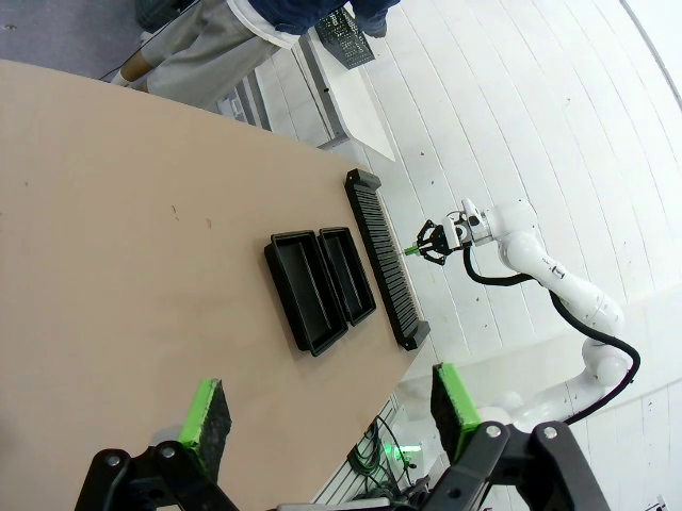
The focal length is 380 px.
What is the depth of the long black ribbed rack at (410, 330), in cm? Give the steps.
Real span ≈ 48.1 cm
Edges: (357, 170), (417, 347)
Apparent span = √((417 - 357)² + (347 - 170)²) = 187 px
Depth = focal length × real span / apparent span = 380 × 48.1 / 187 = 97.7 cm
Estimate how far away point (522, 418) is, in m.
0.87
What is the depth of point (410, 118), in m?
2.06
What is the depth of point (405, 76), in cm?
203.5
